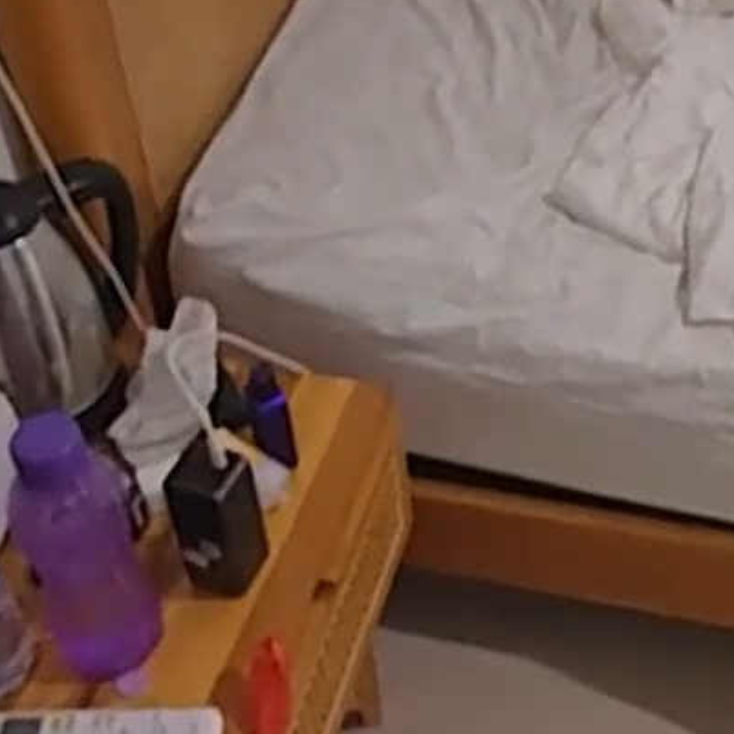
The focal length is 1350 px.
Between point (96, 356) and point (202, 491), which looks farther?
point (96, 356)

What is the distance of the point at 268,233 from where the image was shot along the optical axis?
4.699 feet

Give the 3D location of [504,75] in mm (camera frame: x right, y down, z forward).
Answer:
(178, -378, 1722)

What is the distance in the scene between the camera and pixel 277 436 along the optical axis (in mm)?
1167

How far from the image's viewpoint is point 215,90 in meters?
1.722

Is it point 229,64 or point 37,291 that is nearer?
point 37,291

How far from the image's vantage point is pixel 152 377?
1.258m

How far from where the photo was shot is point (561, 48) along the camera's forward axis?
5.695 feet

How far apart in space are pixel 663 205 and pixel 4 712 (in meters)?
0.825

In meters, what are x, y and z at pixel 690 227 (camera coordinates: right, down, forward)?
(0.344, -0.147, 1.402)

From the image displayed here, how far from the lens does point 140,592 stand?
1.065 meters

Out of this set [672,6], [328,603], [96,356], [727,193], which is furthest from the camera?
[672,6]

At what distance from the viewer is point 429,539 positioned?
1.551 m

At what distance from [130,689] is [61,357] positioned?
1.006ft

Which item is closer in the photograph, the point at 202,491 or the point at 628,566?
the point at 202,491

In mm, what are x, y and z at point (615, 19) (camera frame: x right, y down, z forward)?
(334, -468, 1765)

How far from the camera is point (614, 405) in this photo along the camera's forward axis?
1.387 meters

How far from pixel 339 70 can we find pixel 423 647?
748 mm

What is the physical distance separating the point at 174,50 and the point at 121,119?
6.93 inches

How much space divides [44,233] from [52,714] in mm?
381

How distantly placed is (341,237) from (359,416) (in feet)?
0.816

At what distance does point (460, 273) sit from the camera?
1.415m

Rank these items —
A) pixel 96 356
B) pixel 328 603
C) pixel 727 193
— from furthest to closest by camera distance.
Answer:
pixel 727 193 → pixel 96 356 → pixel 328 603
